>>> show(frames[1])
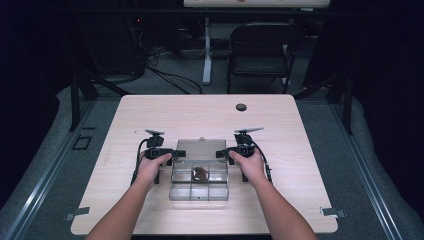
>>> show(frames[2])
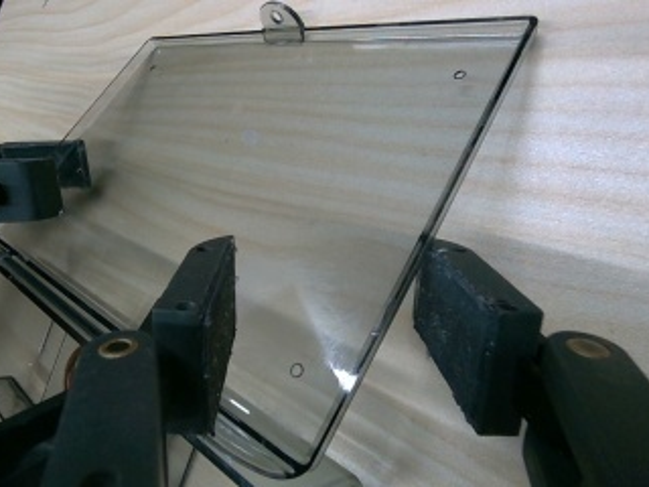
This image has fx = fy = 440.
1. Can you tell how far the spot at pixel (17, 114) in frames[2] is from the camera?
302 mm
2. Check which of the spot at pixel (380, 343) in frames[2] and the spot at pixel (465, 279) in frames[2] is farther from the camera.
The spot at pixel (380, 343) in frames[2]
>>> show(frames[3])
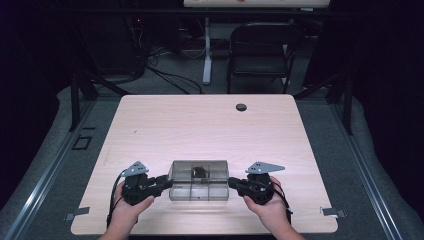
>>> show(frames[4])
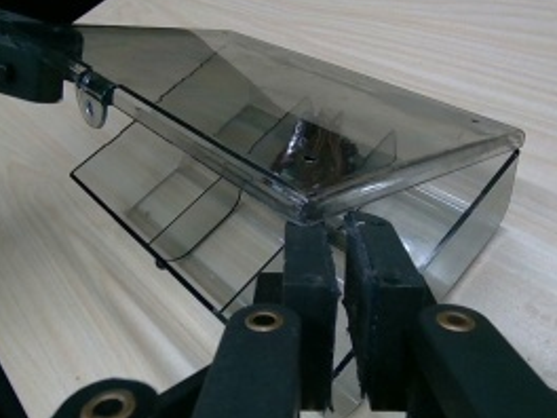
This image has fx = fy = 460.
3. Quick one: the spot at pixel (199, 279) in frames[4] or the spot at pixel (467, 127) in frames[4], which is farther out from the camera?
The spot at pixel (199, 279) in frames[4]
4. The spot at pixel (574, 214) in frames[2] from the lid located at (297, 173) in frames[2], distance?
83 mm
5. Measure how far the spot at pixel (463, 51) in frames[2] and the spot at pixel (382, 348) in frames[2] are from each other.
88 mm
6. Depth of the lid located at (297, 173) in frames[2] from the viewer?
152 mm
